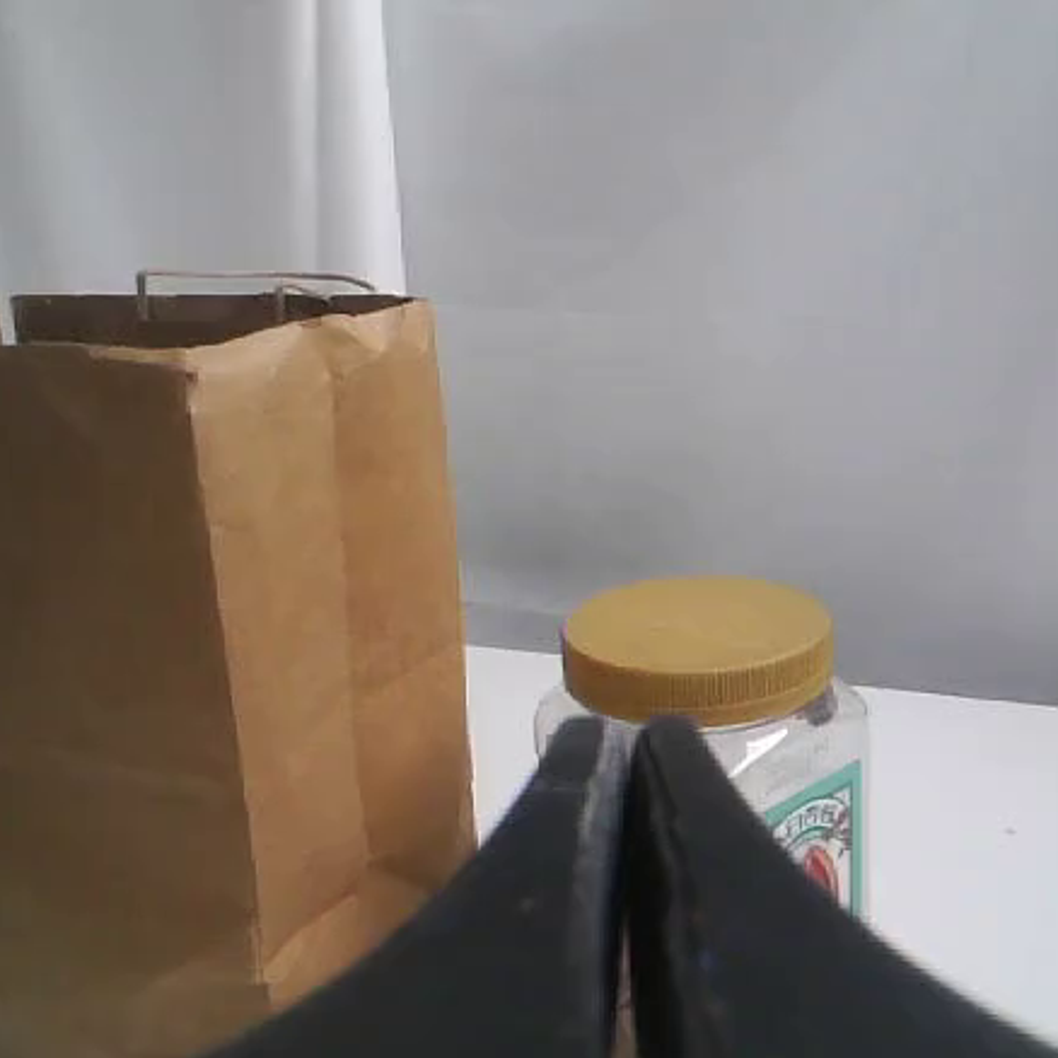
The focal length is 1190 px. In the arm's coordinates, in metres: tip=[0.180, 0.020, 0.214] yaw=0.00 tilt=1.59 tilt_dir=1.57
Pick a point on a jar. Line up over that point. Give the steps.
Jar: pixel (716, 701)
Going straight down, the gripper lands: below the picture
Error right in the picture: about 0.028 m
Error up in the picture: about 0.223 m
Picture right, in the arm's axes = (cos(yaw), sin(yaw)) = (cos(0.00), sin(0.00)) = (1.000, 0.000)
Picture up, in the arm's axes = (-sin(yaw), cos(yaw)) = (0.000, 1.000)
Move = error right * picture right + error up * picture up = 0.028 * (1.000, 0.000) + 0.223 * (0.000, 1.000) = (0.028, 0.223) m
Goal = tip + move = (0.180, 0.020) + (0.028, 0.223) = (0.208, 0.243) m
Length of the move = sqrt(0.028^2 + 0.223^2) = 0.225 m
Lined up already (within 0.02 m)? 0.225 >= 0.02, so no
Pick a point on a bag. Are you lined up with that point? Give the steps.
Bag: pixel (131, 677)
Going straight down, the gripper lands: below the picture
Error right in the picture: about -0.146 m
Error up in the picture: about 0.220 m
Picture right, in the arm's axes = (cos(yaw), sin(yaw)) = (cos(0.00), sin(0.00)) = (1.000, 0.000)
Picture up, in the arm's axes = (-sin(yaw), cos(yaw)) = (0.000, 1.000)
Move = error right * picture right + error up * picture up = -0.146 * (1.000, 0.000) + 0.220 * (0.000, 1.000) = (-0.146, 0.220) m
Goal = tip + move = (0.180, 0.020) + (-0.146, 0.220) = (0.034, 0.240) m
Length of the move = sqrt((-0.146)^2 + 0.220^2) = 0.264 m
Lined up (within 0.02 m)? 0.264 >= 0.02, so no
